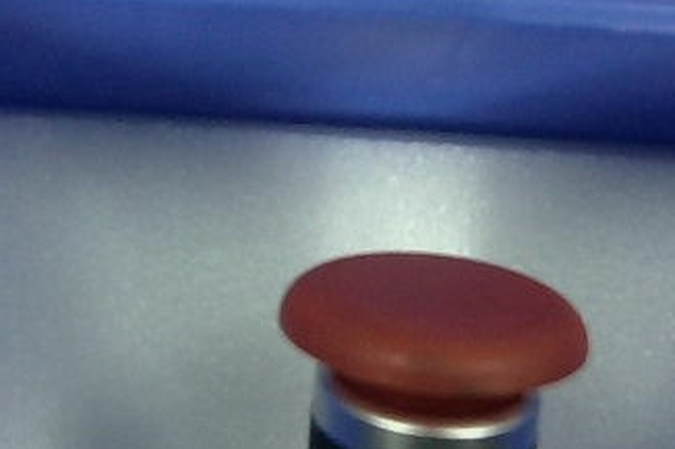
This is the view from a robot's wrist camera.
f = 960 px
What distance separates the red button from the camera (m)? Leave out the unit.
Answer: 0.124
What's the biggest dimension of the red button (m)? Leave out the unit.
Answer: 0.041
